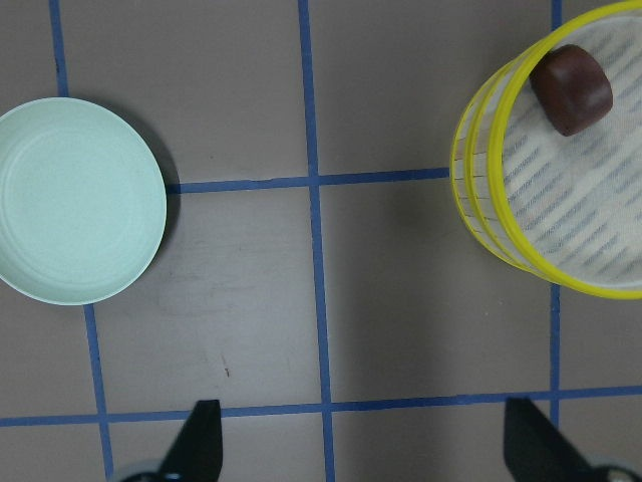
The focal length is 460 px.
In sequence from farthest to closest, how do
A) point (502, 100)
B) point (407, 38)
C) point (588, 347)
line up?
point (588, 347), point (407, 38), point (502, 100)

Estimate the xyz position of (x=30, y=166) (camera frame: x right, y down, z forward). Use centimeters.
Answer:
(-29.5, -7.4, 46.3)

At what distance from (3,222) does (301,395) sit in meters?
0.35

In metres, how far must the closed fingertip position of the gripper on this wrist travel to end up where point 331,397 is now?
0.35

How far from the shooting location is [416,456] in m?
0.50

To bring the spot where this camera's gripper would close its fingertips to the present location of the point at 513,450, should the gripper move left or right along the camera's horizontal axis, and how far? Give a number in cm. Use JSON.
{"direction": "right", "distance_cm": 4.5}

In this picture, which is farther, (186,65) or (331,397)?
(331,397)

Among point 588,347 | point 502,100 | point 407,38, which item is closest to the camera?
point 502,100

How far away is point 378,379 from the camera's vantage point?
0.49 m

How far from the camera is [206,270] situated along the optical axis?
47.7 centimetres

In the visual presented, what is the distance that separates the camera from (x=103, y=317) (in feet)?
1.59

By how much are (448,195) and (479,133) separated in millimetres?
103

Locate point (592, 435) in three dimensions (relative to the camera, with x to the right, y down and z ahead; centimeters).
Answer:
(28.4, 20.7, 49.1)

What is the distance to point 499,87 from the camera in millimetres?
361

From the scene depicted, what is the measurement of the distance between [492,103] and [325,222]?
19.1 centimetres

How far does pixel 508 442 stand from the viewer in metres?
0.14

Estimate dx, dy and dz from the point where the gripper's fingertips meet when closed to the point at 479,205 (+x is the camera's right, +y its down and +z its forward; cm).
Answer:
(11.6, -8.7, 22.4)

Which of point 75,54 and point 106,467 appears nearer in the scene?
point 75,54

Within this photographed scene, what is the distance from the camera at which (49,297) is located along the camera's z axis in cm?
46.0

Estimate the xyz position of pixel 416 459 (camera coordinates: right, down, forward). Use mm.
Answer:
(98, 235, 497)

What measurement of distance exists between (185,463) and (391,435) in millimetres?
426

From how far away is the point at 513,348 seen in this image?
48.1cm

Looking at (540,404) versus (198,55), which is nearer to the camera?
(198,55)

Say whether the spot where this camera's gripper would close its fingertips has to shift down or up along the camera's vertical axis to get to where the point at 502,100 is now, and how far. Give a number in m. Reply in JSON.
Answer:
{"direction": "up", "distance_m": 0.161}

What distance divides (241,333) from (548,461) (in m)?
0.40

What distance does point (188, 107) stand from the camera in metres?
0.46

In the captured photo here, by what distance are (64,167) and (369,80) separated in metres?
0.32
